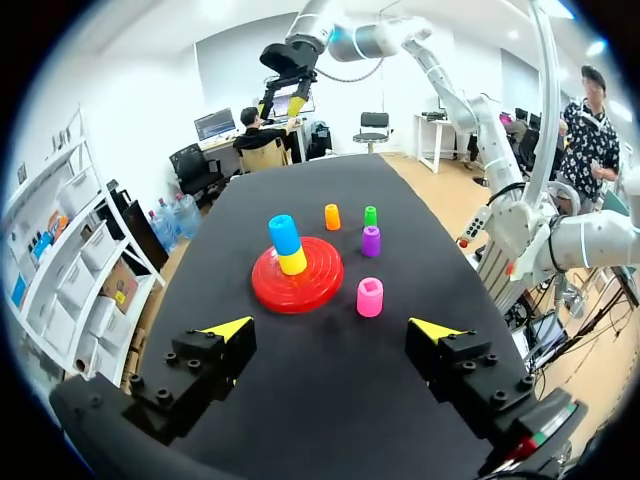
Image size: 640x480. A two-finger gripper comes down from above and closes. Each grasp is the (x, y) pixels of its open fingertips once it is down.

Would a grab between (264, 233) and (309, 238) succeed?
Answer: Yes

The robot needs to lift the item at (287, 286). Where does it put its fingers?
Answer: [[266, 244], [304, 232]]

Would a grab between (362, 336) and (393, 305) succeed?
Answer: No

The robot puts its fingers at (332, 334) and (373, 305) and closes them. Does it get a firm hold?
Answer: No

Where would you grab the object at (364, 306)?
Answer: [[350, 299], [388, 301]]

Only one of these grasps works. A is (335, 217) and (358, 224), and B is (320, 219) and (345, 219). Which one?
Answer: B

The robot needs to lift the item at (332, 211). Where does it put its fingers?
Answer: [[321, 220], [343, 218]]

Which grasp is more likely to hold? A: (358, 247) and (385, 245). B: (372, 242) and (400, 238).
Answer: A

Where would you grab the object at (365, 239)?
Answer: [[358, 242], [384, 243]]

